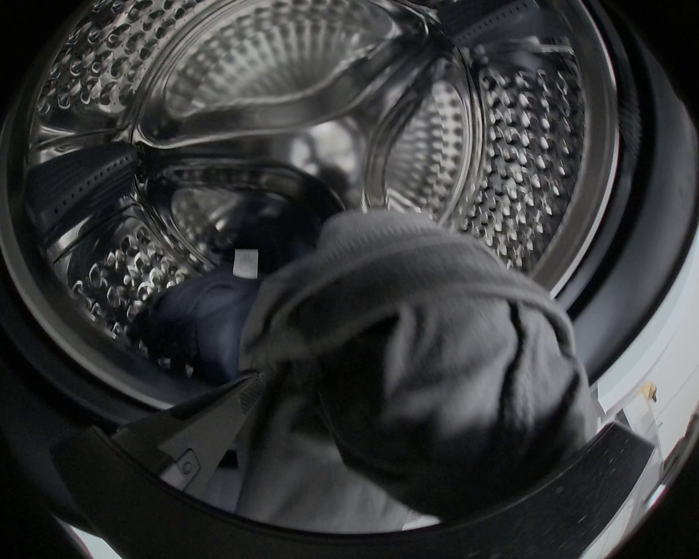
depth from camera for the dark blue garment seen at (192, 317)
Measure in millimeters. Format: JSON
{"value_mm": 134}
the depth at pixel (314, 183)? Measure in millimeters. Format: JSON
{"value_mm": 209}
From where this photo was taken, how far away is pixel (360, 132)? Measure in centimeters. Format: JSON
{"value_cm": 18.2}
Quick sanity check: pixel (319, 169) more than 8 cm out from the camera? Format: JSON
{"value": true}
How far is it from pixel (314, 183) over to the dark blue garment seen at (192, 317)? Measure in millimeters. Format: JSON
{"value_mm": 191}
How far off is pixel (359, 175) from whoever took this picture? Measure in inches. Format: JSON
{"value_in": 8.5}
